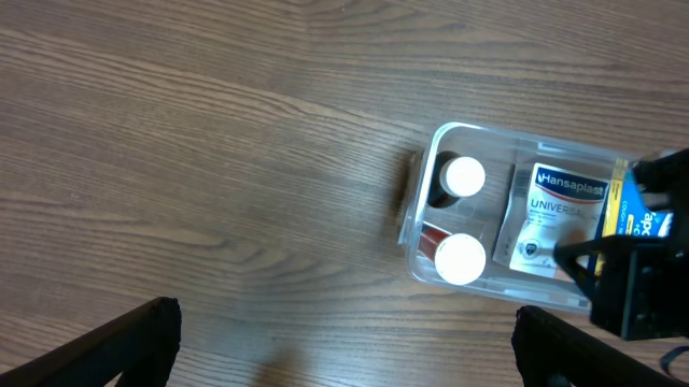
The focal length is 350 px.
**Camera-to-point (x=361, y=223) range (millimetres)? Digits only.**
369

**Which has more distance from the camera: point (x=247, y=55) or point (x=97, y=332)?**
point (x=247, y=55)

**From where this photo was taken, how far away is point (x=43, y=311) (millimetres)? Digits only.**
355

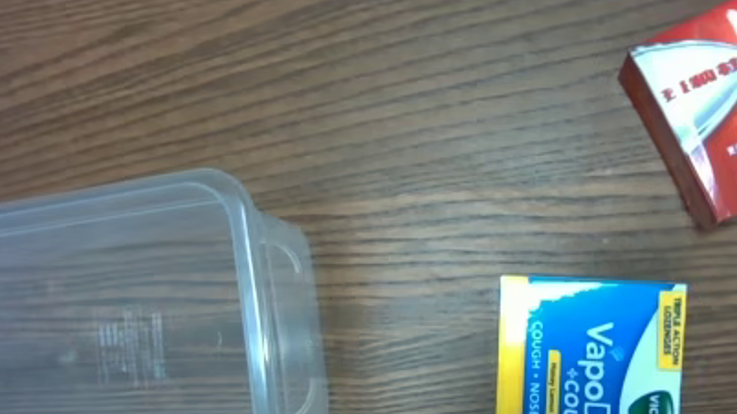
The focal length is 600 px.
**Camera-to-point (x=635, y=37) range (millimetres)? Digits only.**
295

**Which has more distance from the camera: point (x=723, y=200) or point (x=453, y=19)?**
point (x=453, y=19)

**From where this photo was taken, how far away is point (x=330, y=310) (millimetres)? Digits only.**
314

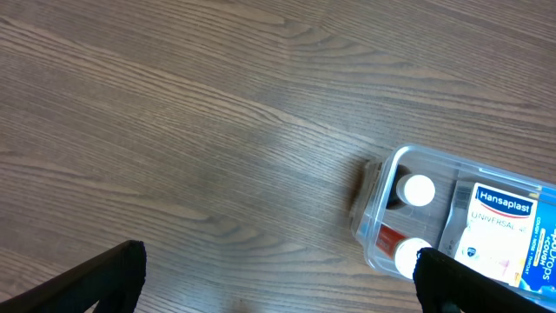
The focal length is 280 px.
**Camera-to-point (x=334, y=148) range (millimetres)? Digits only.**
376

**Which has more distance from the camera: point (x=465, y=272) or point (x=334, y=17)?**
point (x=334, y=17)

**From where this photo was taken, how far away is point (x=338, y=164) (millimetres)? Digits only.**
376

